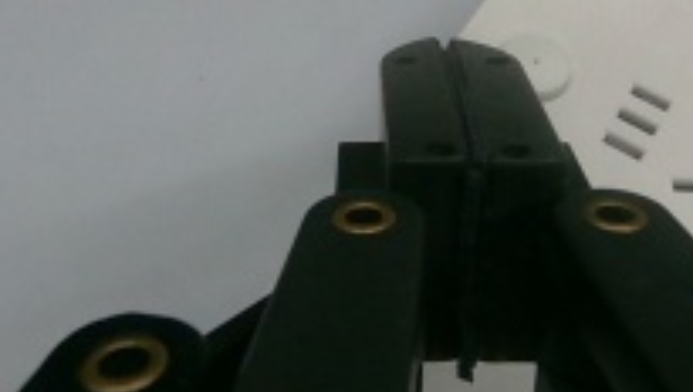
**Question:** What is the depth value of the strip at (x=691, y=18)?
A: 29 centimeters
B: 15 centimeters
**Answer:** B

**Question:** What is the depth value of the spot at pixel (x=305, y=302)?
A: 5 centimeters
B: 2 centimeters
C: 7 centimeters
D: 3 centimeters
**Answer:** C

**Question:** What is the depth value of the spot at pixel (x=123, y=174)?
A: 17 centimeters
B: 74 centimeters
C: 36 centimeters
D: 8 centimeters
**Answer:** A

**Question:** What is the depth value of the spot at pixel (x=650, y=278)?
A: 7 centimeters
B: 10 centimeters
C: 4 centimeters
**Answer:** A

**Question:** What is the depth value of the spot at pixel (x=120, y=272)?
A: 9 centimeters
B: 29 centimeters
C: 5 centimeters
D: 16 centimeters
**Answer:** D

